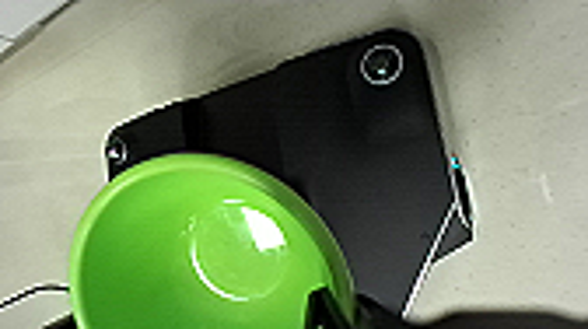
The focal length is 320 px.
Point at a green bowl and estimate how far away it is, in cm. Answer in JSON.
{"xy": [208, 253], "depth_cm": 17.4}
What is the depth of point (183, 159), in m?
0.148
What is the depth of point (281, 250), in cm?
16.7
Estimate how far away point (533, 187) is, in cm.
60.3
